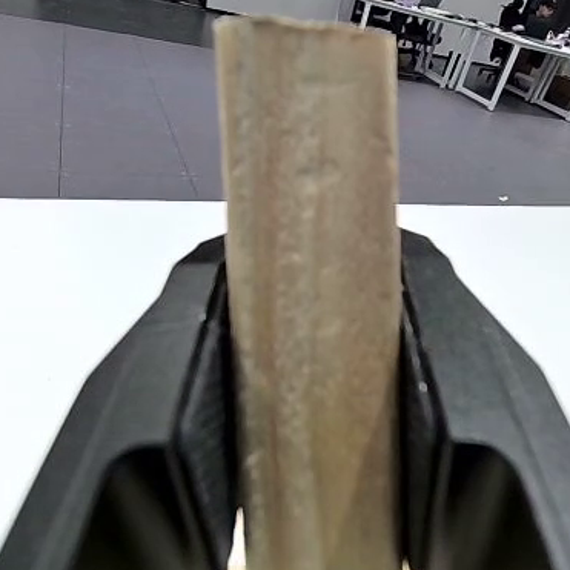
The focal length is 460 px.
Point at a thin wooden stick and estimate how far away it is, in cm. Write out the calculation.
Pixel: (308, 89)
Edges: (231, 299), (400, 296)
Size in the image = √((400 - 231)² + (299 - 296)²) = 169 px
True size ≈ 2.3 cm
Distance = focal length × true size / size in the image = 460 × 2.3 / 169 = 6.3 cm
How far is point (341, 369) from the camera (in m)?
0.06
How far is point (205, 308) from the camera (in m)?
0.07
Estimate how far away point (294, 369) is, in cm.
6.1
